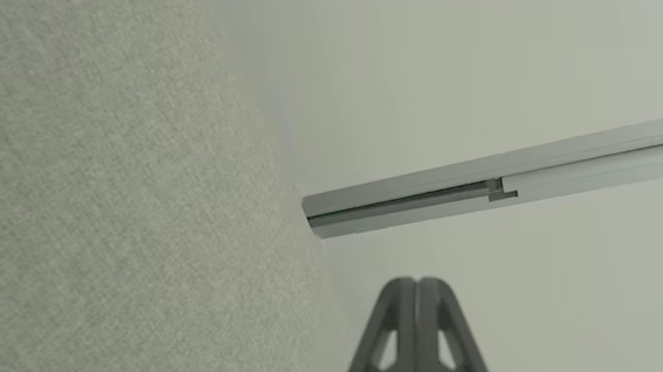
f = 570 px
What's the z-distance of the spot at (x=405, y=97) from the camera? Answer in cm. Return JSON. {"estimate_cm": 65.0}
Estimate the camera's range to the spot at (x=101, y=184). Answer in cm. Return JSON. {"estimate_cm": 23.1}
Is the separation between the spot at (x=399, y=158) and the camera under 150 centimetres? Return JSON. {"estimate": true}
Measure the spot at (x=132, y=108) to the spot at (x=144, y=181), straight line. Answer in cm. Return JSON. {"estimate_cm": 3.2}
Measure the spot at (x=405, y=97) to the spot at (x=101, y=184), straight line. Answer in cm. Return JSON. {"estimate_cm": 46.2}
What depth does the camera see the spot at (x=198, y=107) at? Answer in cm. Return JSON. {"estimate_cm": 31.0}
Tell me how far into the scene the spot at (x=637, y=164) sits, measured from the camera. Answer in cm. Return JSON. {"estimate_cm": 61.3}
